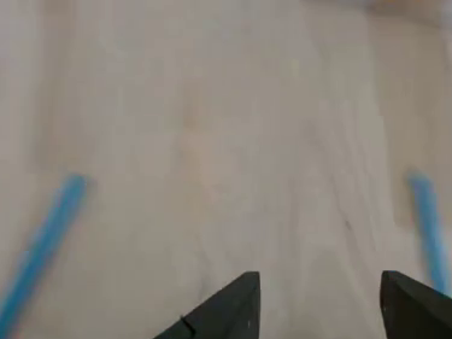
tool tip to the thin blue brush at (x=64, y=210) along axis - 33 mm.
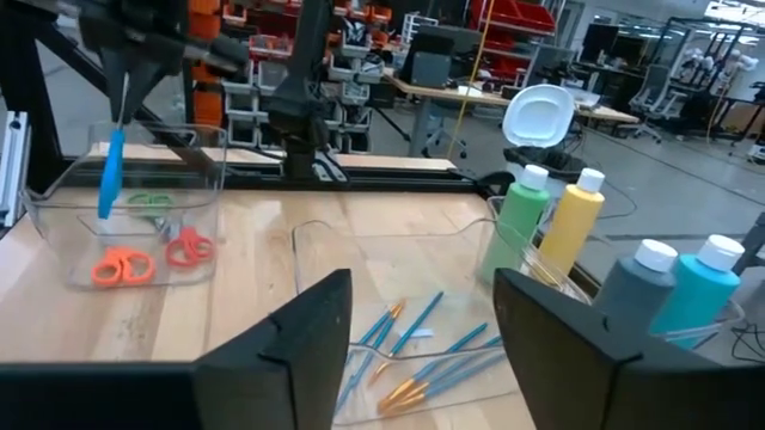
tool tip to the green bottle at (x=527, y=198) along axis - 342 mm.
